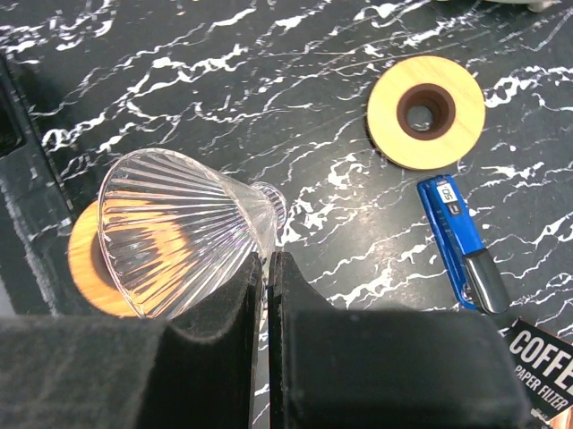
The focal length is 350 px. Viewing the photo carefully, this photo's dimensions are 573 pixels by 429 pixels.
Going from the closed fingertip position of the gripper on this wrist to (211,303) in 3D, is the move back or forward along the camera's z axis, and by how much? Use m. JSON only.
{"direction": "back", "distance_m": 0.062}

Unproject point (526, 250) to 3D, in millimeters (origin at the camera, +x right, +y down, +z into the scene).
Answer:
(264, 36, 383)

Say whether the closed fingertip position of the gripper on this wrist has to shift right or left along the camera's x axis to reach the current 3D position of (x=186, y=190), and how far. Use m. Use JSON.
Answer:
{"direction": "left", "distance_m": 0.047}

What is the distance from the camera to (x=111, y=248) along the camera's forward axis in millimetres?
174

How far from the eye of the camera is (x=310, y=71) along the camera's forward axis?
407mm

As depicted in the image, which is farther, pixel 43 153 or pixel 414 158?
pixel 43 153

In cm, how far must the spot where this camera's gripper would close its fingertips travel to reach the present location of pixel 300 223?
26.2

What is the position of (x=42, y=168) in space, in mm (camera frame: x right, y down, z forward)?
(-315, -64, 449)

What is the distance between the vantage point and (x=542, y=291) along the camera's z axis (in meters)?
0.38

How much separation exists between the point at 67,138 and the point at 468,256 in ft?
1.59

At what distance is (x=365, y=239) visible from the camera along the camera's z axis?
1.320 feet

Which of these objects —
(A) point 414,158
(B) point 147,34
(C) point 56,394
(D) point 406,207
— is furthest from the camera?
(B) point 147,34

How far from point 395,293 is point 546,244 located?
17.2 centimetres

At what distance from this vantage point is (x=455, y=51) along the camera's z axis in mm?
389

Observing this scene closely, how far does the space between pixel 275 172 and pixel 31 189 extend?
0.32 m

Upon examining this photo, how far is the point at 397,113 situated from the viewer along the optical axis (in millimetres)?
371

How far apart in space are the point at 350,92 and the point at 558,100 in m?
0.22

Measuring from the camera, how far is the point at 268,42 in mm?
412

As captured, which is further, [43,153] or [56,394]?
[43,153]

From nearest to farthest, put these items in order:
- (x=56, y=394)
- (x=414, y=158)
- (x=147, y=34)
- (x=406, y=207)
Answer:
(x=56, y=394)
(x=414, y=158)
(x=406, y=207)
(x=147, y=34)

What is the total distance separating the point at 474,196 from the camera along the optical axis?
389 mm

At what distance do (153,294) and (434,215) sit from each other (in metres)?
0.31

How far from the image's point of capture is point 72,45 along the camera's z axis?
43.9 cm

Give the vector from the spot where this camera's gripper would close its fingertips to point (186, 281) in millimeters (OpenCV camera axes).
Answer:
(-49, 20, 51)

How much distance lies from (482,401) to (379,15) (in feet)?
1.48

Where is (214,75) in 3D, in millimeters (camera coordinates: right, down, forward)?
(-87, -170, 419)

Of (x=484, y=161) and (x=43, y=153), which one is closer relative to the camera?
(x=484, y=161)
